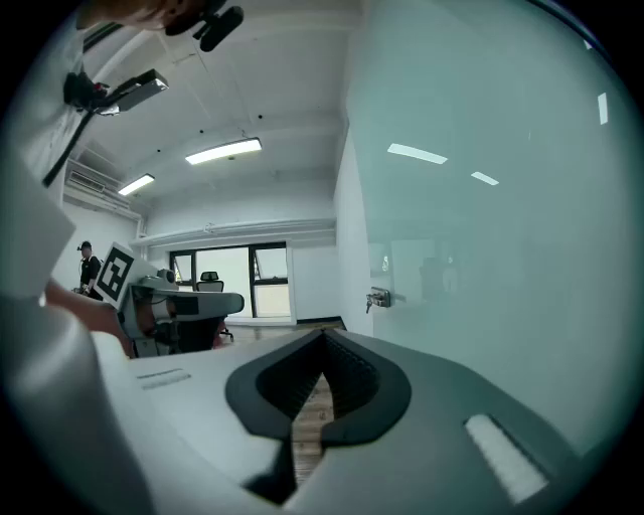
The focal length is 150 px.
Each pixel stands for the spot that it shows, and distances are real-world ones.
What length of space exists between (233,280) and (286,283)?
1.190 metres

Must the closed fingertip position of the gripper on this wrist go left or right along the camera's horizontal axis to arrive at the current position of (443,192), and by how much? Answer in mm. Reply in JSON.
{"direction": "right", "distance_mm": 288}

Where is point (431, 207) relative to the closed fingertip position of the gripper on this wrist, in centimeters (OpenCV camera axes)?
(28.6, -17.3, 23.4)

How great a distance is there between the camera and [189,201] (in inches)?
109.52

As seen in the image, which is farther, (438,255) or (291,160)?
(291,160)

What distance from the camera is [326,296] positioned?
2.932m

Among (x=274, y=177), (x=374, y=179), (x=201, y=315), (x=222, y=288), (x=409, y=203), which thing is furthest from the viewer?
(x=274, y=177)

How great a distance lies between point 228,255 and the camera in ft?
10.097

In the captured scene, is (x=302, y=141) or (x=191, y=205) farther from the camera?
(x=191, y=205)

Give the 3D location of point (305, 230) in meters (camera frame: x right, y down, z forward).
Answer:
(-0.374, -0.453, 2.972)

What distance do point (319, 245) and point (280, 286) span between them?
3.912 ft

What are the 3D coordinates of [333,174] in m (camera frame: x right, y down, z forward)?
(0.198, -1.689, 3.021)

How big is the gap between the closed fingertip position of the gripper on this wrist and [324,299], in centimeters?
294.3

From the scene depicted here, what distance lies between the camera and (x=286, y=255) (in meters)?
2.974

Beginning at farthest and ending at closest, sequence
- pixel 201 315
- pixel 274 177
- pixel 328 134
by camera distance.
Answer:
pixel 274 177, pixel 328 134, pixel 201 315

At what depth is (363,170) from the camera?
76.1 centimetres

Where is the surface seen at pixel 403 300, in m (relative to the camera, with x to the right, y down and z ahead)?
(0.284, 0.169, 0.501)

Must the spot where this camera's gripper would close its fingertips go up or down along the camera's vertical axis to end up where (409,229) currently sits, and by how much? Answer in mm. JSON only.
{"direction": "up", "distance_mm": 130}

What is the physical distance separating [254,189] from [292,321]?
282.6cm

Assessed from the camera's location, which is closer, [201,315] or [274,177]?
[201,315]

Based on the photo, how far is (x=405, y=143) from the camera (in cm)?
39.0

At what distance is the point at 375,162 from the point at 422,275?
52.8 cm

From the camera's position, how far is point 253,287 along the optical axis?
9.996ft

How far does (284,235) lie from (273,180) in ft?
3.993

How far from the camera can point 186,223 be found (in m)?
2.736

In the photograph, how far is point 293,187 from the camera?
294.9 cm

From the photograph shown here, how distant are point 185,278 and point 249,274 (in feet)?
5.876
